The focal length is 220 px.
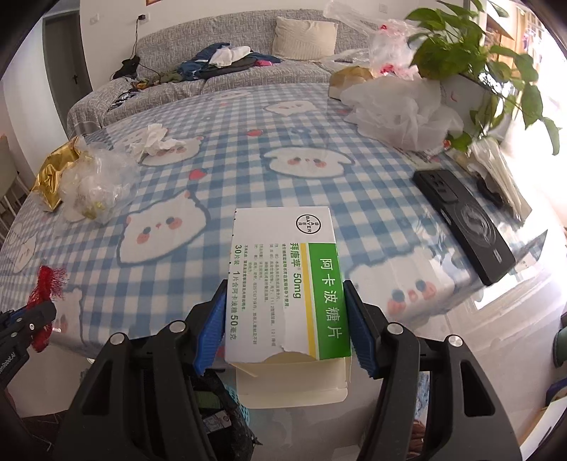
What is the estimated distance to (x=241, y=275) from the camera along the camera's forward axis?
109 mm

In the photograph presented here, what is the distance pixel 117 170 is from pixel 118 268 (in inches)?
4.44

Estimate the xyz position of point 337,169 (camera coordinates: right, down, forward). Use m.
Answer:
(0.056, -0.072, 0.243)

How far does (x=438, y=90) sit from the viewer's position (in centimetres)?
26.0

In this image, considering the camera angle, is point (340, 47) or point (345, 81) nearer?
point (345, 81)

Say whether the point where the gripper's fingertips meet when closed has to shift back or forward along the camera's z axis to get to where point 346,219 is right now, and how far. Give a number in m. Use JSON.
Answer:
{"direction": "forward", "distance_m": 0.065}

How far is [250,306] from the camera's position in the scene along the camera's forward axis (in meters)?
0.10

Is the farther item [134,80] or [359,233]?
[134,80]

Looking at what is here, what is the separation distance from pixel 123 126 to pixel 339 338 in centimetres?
64.4

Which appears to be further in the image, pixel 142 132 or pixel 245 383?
pixel 142 132

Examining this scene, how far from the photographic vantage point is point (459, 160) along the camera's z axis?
0.867 ft

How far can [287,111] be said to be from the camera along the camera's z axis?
361mm

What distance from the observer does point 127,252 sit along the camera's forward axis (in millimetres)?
170

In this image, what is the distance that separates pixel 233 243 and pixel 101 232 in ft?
0.65

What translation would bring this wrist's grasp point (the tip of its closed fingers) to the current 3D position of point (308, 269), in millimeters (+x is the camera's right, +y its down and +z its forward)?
(9, -17, -18)

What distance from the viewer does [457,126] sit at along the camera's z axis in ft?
0.80

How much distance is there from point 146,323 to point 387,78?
0.53 metres

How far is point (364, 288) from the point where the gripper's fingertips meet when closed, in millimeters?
60

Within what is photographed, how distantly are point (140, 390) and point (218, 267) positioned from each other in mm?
117

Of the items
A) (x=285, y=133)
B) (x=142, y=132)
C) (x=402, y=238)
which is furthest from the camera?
(x=142, y=132)

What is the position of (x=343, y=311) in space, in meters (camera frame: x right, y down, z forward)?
(0.027, 0.039, 0.099)

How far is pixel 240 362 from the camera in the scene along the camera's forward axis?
83 millimetres

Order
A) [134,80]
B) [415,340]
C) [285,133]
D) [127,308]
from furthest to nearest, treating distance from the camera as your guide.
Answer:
[134,80] > [285,133] > [127,308] > [415,340]

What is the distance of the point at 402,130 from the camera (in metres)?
0.26

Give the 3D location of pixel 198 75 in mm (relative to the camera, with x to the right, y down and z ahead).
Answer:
(-484, -829, 874)

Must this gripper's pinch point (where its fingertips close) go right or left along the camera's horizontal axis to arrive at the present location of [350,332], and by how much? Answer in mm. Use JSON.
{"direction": "right", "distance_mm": 28}

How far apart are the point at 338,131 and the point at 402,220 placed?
0.19 metres
